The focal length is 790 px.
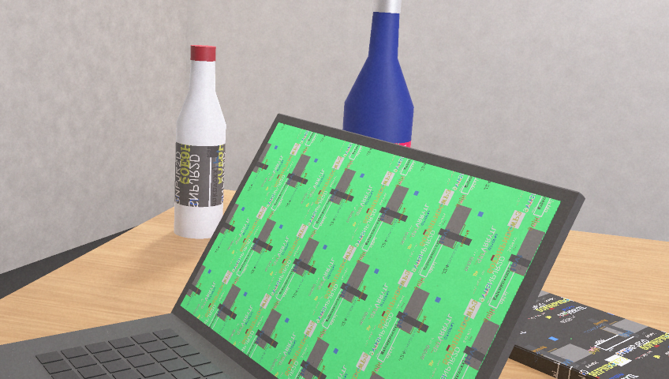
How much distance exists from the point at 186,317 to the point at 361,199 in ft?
0.661

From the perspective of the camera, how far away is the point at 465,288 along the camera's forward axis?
49.7 cm

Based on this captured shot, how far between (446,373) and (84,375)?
0.270 meters

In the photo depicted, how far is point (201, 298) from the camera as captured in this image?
2.243 ft

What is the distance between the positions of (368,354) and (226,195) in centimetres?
70.4

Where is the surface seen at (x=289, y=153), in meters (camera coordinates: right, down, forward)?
(-0.039, -0.031, 0.688)

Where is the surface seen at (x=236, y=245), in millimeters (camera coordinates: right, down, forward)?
(-84, 49, 682)

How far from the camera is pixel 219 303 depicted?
0.663 metres

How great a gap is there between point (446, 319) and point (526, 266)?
61mm

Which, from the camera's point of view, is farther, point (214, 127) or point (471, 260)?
point (214, 127)

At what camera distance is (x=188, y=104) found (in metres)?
0.946

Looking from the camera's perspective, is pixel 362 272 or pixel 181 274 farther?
pixel 181 274

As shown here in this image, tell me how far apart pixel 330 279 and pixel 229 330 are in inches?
4.28

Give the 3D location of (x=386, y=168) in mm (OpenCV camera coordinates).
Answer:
(39, -16, 595)

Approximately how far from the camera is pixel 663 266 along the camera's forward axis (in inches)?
38.76

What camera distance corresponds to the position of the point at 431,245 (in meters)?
0.531

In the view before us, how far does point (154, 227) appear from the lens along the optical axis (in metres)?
1.008

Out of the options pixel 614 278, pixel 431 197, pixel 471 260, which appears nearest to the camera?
pixel 471 260

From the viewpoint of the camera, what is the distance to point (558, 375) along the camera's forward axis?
0.651m

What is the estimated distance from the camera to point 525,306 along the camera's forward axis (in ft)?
1.519

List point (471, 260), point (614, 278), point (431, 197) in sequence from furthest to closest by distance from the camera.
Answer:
point (614, 278), point (431, 197), point (471, 260)

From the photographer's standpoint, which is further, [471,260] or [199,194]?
[199,194]

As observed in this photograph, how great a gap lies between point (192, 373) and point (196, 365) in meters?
0.014
